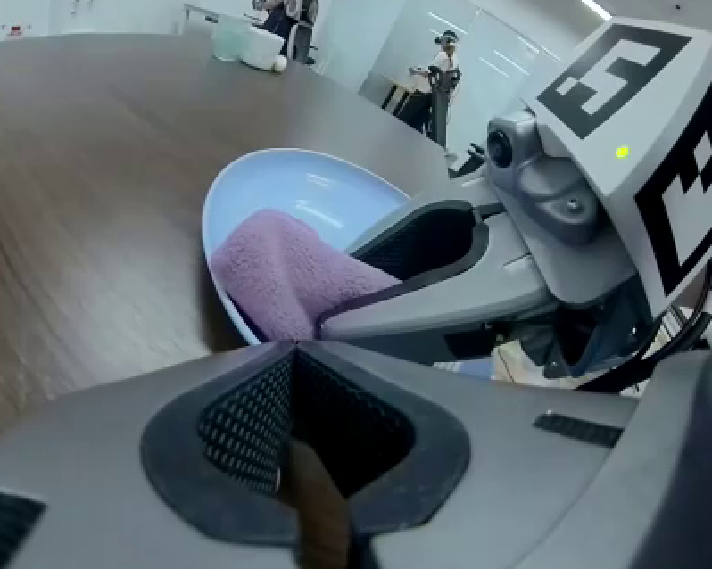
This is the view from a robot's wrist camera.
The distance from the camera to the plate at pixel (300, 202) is 234 mm.
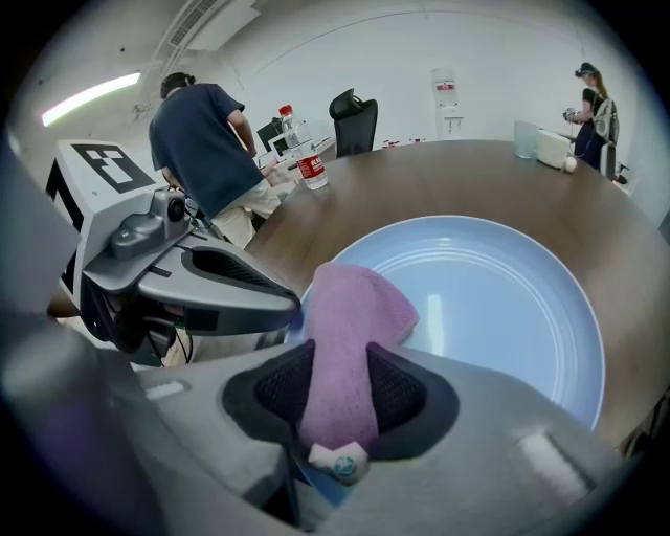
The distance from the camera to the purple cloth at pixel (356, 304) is 107 mm.
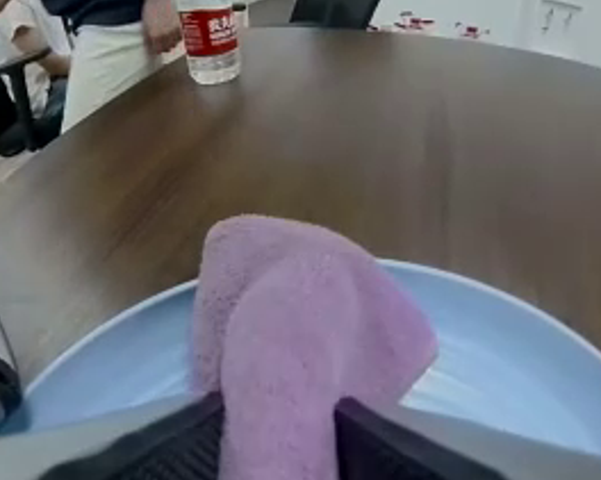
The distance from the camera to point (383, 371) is 117 mm.
